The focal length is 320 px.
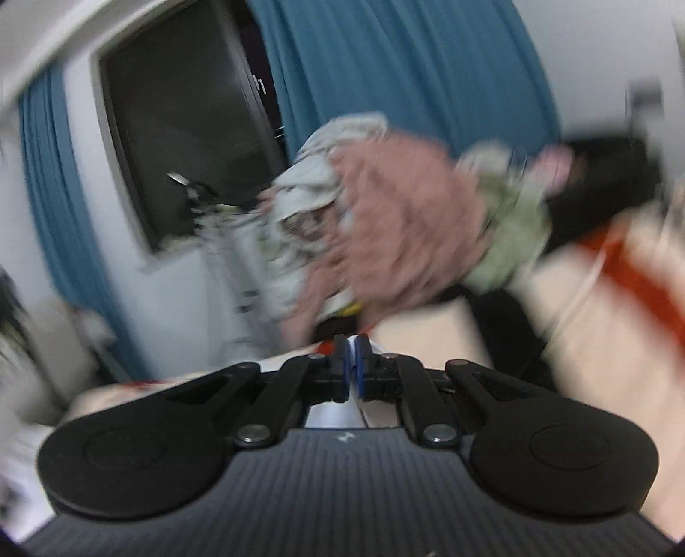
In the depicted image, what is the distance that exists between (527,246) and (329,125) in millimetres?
789

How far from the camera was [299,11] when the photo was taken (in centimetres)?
113.5

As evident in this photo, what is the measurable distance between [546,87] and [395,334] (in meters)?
1.668

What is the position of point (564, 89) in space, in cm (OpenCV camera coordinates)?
(109.9, -89.2, 115.6)

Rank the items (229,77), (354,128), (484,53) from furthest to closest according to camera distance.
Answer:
(229,77), (484,53), (354,128)

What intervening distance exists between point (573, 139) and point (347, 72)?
111.5 cm

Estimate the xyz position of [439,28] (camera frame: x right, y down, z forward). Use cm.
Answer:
(43.5, -114.2, 117.8)

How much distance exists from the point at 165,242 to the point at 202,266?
1.007 ft

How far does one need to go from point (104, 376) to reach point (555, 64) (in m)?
2.760

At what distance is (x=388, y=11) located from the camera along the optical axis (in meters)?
1.164

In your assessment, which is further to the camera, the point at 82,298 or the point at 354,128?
the point at 82,298

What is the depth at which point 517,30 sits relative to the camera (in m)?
1.163

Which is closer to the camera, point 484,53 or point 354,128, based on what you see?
point 354,128

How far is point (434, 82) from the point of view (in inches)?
48.90

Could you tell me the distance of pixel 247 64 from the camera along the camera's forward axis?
136.0 cm

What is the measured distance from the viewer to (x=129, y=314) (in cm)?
151.9

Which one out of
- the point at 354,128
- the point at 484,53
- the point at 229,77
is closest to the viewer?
the point at 354,128

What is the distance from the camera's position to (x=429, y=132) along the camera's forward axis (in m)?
1.326

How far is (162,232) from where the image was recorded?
1531 mm

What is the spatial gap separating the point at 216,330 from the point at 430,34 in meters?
1.848

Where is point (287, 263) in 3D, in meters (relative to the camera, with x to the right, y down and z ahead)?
(-0.199, -0.007, 1.032)

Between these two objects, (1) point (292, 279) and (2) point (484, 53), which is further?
(2) point (484, 53)

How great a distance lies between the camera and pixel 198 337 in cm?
156.0
